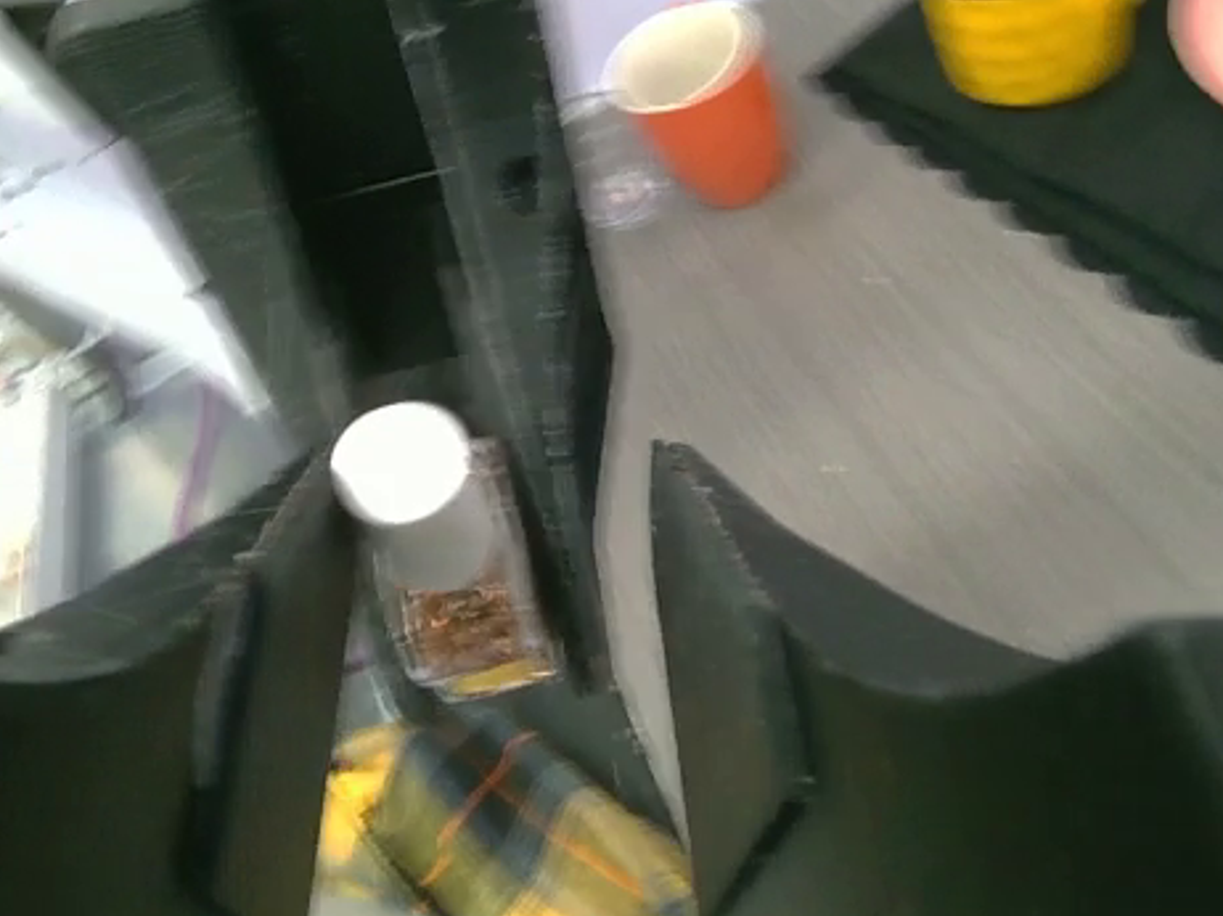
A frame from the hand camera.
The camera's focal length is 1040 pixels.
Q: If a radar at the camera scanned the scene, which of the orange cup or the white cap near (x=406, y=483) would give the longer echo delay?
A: The orange cup.
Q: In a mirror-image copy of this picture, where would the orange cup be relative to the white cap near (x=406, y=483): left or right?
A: Left.
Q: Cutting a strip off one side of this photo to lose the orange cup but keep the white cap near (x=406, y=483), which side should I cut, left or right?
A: Right.
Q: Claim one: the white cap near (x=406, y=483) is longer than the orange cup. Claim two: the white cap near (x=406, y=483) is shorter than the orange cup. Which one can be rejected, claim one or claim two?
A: Claim one.
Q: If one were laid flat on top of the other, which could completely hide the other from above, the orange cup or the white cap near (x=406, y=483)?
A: The orange cup.
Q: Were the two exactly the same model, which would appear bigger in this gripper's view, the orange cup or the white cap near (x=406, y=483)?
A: The white cap.
